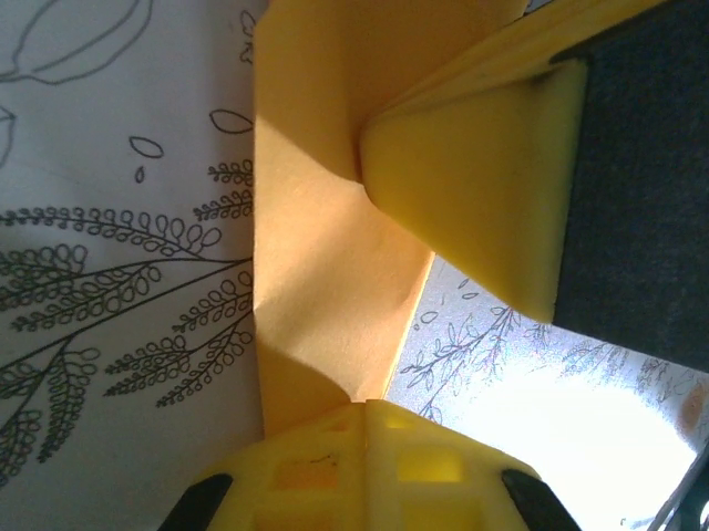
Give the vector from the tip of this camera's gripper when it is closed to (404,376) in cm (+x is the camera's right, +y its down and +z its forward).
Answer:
(0.9, -0.8, 0.8)

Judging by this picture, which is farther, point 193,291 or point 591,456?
point 591,456

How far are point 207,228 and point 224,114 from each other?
18mm

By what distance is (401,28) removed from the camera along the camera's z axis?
0.078 meters

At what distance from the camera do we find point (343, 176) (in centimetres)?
7.7

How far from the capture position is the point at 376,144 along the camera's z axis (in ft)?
0.235

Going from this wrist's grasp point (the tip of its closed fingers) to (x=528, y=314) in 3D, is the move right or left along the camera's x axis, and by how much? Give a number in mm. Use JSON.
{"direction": "right", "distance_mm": 23}

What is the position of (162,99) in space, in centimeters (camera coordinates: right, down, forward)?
(-2.8, -2.4, 6.0)

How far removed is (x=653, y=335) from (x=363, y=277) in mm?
48

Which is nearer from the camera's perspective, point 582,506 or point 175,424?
point 175,424

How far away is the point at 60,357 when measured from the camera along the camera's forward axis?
6.0 cm

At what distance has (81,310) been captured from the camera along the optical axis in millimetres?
60

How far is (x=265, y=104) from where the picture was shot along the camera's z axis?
2.67 inches

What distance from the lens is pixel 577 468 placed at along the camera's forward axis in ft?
0.558

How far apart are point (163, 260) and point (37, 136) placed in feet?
0.072

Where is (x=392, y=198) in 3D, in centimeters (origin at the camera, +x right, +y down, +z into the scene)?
(0.6, -1.2, 7.4)

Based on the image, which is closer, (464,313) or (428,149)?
(428,149)

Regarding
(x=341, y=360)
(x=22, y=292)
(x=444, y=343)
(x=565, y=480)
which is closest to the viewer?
(x=22, y=292)

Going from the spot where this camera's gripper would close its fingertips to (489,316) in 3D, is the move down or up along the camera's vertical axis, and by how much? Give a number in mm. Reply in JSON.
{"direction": "up", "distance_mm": 21}

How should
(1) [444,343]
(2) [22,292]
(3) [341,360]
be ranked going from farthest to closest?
(1) [444,343] → (3) [341,360] → (2) [22,292]

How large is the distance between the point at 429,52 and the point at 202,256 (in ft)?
0.186

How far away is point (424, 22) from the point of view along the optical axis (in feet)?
0.262

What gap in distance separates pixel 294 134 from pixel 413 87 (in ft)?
0.081

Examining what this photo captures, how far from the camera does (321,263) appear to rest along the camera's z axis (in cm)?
7.9

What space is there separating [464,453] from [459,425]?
0.053 m

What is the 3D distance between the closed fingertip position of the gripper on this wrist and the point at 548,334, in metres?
0.072

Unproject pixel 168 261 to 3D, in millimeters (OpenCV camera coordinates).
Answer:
(-29, -1, 66)
